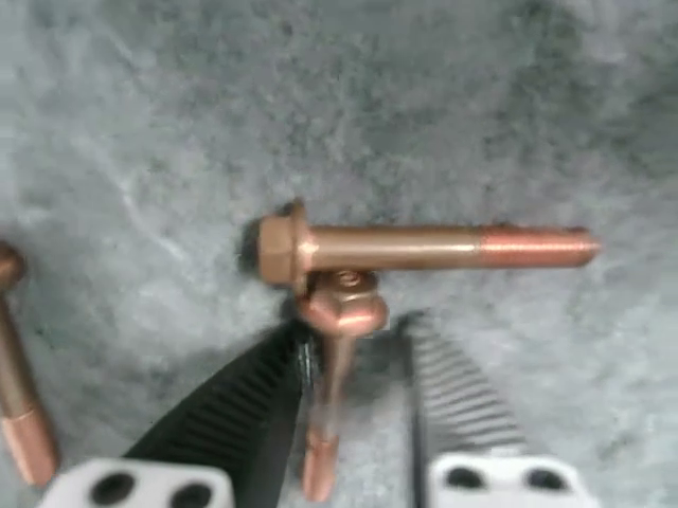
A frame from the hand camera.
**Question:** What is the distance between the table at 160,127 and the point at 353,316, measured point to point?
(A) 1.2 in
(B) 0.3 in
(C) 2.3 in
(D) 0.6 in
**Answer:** (C) 2.3 in

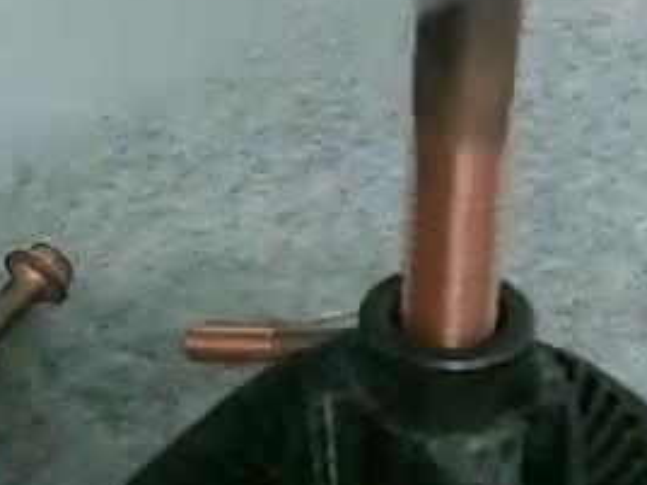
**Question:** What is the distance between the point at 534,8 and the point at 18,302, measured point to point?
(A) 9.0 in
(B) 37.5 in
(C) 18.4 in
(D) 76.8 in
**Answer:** (A) 9.0 in

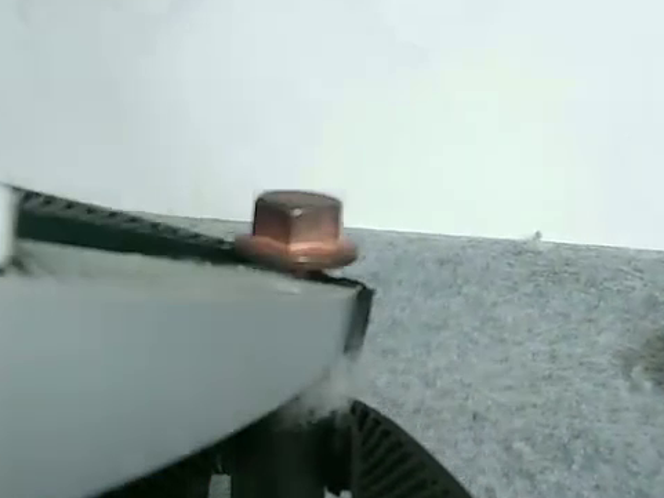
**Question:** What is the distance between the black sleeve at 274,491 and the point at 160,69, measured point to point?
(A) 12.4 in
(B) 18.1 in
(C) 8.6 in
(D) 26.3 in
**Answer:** (B) 18.1 in

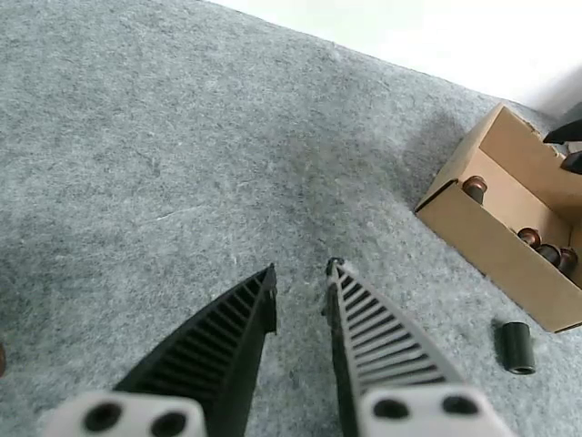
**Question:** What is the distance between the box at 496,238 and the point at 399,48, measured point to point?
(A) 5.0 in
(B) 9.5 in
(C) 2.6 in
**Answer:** (B) 9.5 in

